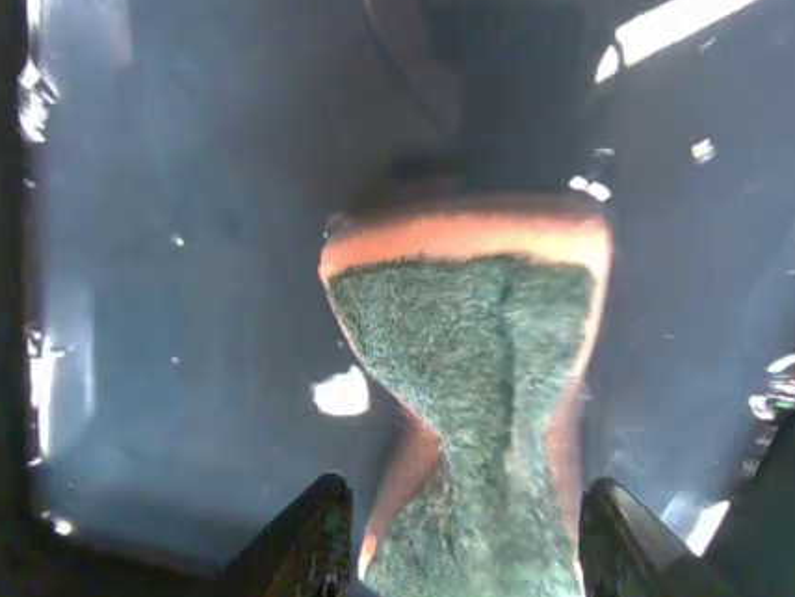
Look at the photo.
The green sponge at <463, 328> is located 0.029 m from the end effector's fingertips.
